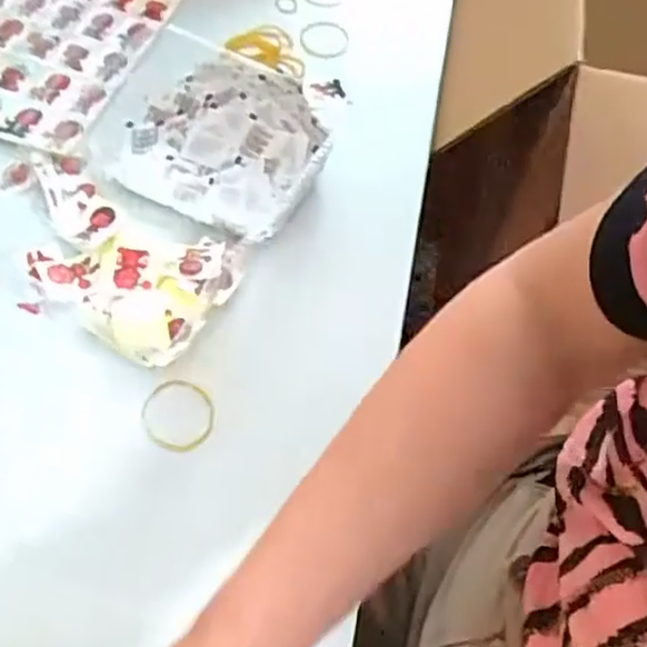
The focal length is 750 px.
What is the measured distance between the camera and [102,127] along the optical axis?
0.54 metres

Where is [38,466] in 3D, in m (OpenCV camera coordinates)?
(-0.158, 0.079, 0.411)

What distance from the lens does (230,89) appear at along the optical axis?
0.54 metres

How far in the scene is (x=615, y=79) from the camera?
1.714 feet

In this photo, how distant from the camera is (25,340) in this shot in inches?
17.68

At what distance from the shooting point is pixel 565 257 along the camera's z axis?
1.045 feet

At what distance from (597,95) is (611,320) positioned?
0.30 meters

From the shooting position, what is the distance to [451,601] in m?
0.43

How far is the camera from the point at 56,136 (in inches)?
21.34

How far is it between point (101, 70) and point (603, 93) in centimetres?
37.2

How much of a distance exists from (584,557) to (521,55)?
0.79 meters

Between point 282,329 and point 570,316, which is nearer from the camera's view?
point 570,316

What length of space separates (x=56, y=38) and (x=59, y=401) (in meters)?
0.32

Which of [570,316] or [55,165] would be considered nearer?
[570,316]

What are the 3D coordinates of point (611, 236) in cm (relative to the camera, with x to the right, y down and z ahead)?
(11.5, -3.5, 30.5)

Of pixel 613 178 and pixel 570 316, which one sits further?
pixel 613 178

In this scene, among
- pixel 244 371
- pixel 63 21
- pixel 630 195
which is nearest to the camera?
pixel 630 195

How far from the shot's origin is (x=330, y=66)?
0.64m

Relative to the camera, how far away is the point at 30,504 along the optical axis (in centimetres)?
39.8

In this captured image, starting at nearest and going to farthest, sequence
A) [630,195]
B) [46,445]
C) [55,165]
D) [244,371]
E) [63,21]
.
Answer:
1. [630,195]
2. [46,445]
3. [244,371]
4. [55,165]
5. [63,21]

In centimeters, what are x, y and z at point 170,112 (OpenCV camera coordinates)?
(-11.1, -15.2, 54.9)

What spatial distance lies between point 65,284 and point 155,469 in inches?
5.45

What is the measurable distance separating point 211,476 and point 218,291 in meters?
0.12
